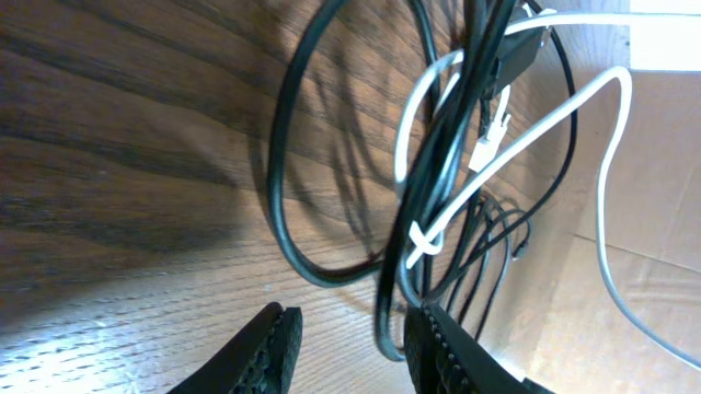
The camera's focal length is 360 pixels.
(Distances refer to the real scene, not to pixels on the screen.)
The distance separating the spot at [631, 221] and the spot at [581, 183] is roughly 25 cm.
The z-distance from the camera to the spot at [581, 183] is 70 cm.
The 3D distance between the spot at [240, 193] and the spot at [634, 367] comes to 106 cm.
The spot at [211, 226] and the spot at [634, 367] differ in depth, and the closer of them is the spot at [211, 226].
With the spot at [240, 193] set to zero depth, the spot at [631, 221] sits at 72 cm.
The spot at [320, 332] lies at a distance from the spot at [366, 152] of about 8 cm.
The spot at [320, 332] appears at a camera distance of 16 cm.
